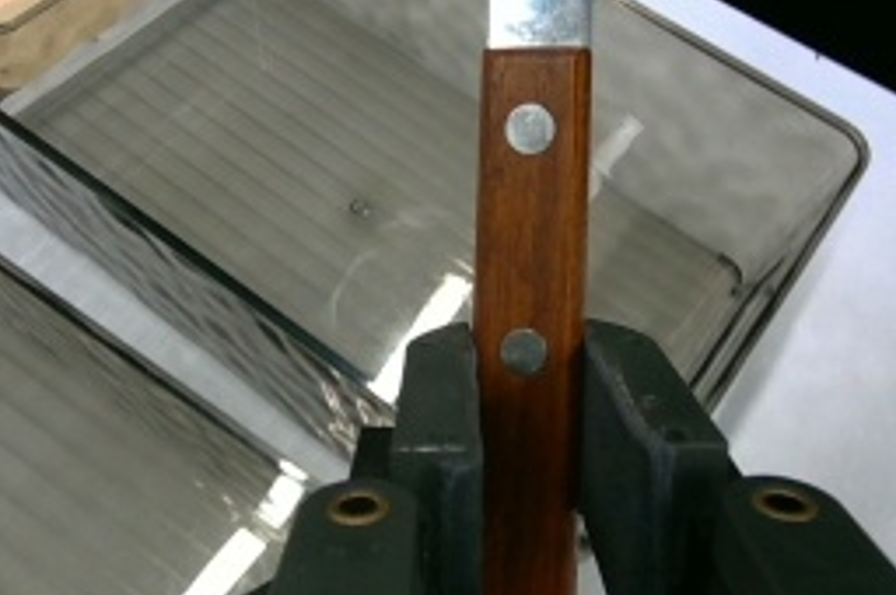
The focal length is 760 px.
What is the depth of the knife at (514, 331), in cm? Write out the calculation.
Actual size ≈ 1.2 cm
Endpoints: (473, 330), (581, 333)
Size in the image = √((581 - 473)² + (333 - 330)²) = 108 px
Distance = focal length · actual size / size in the image = 760 · 1.2 / 108 = 8.4 cm
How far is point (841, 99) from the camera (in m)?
0.333
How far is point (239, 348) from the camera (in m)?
0.218
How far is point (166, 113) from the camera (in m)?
0.292
